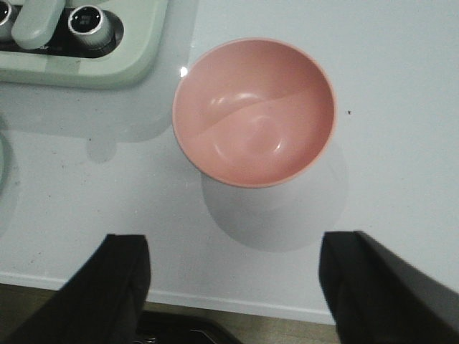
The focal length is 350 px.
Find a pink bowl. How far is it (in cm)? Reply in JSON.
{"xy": [254, 109], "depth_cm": 33.8}
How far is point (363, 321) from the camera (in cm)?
7.7
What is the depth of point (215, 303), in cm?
30.8
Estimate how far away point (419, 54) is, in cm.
35.8
